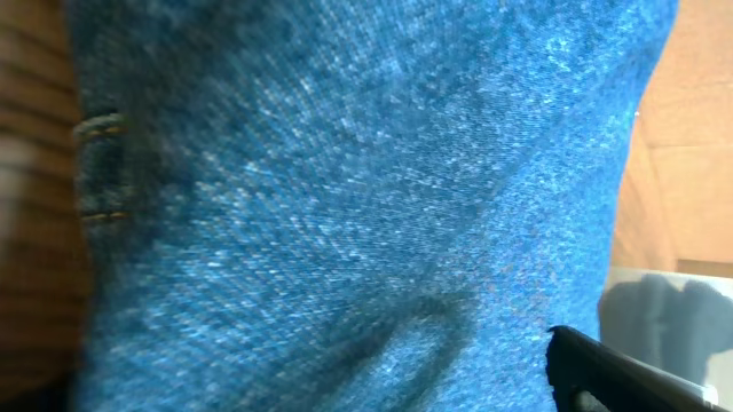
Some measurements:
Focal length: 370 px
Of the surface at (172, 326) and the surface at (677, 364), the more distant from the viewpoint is the surface at (677, 364).
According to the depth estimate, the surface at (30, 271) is 74 mm from the camera.
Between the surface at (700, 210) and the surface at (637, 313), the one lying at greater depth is the surface at (700, 210).
